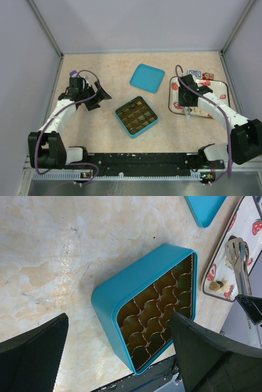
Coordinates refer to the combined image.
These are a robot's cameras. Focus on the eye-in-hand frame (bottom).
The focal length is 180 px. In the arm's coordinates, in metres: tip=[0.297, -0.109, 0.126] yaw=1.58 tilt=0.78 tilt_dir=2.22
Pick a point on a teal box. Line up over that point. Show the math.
Teal box: pixel (127, 283)
Going straight down, the gripper lands at: (65, 280)
Offset right in the picture ≈ 0.073 m
Offset up in the picture ≈ -0.012 m
Picture right, in the arm's axes = (cos(yaw), sin(yaw)) = (cos(1.58), sin(1.58)) = (-0.009, 1.000)
Picture up, in the arm's axes = (-sin(yaw), cos(yaw)) = (-1.000, -0.009)
Move = offset right × picture right + offset up × picture up = 0.073 × (-0.009, 1.000) + (-0.012) × (-1.000, -0.009) = (0.011, 0.073) m
Target = tip + move = (0.297, -0.109) + (0.011, 0.073) = (0.308, -0.036) m
Length of the move = √(0.011² + 0.073²) = 0.074 m
Lined up before the move (within 0.02 m)? 0.074 ≥ 0.02, so no
